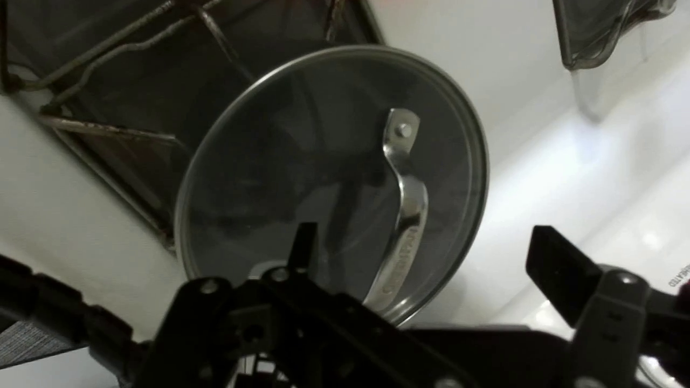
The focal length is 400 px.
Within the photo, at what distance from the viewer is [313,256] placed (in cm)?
13.8

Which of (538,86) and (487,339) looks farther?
(538,86)

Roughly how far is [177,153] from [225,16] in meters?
0.096

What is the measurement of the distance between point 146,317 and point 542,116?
412mm

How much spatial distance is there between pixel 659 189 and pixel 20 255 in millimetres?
457

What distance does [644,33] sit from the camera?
1.412ft

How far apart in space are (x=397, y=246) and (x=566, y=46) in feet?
1.018

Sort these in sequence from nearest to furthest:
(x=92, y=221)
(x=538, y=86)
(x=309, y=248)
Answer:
(x=309, y=248), (x=92, y=221), (x=538, y=86)

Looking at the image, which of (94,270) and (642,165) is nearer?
(94,270)

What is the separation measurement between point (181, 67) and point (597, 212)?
15.38 inches

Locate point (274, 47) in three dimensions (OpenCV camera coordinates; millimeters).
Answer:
(-53, -106, 282)

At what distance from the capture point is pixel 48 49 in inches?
8.67

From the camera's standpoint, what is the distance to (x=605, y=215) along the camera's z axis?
387mm

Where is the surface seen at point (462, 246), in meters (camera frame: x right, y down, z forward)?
(0.073, 0.032, 0.251)

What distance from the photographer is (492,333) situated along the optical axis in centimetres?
9.4

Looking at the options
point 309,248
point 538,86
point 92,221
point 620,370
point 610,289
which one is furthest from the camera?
point 538,86

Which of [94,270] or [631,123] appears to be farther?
[631,123]

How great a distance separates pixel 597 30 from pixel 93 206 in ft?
1.552

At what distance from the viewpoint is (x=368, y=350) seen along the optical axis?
0.079 m

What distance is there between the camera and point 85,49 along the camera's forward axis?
227mm

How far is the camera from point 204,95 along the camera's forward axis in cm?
26.4

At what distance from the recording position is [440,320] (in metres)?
0.388

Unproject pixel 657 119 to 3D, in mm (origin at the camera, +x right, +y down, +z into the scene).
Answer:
(333, -82, 426)
